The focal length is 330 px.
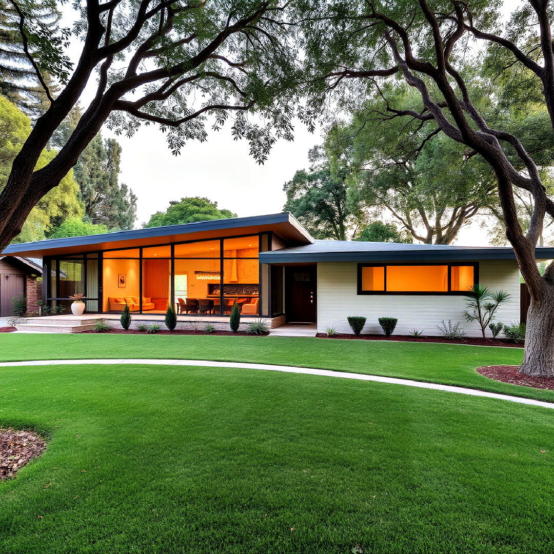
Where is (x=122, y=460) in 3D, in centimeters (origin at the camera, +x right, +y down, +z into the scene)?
(-139, 165, 294)

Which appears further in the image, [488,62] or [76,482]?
[488,62]

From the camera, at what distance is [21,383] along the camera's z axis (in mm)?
5391

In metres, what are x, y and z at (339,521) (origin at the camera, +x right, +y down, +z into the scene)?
(0.42, 1.62, 2.17)

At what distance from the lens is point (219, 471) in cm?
276

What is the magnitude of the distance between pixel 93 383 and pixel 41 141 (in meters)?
3.82

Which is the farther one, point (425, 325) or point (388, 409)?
point (425, 325)

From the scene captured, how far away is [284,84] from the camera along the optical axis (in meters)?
6.34

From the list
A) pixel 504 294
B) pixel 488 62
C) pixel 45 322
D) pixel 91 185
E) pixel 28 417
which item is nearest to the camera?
pixel 28 417

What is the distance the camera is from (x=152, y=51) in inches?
200

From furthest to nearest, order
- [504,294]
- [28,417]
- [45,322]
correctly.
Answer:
[45,322]
[504,294]
[28,417]

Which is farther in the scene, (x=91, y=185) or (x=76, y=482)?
(x=91, y=185)

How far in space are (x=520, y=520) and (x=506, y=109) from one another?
404 inches

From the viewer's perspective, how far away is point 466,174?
47.1 feet

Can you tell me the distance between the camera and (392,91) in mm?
9133

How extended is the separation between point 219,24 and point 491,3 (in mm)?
5766

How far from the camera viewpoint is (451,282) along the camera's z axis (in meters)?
10.3

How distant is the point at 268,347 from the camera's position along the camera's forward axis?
8.56 meters

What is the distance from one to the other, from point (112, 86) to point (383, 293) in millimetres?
9168

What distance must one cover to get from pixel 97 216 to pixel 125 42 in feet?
127

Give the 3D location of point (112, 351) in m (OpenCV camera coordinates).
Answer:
(-4.10, 1.86, 8.12)

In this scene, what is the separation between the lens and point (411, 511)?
7.43 ft

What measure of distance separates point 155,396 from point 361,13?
8.00 meters
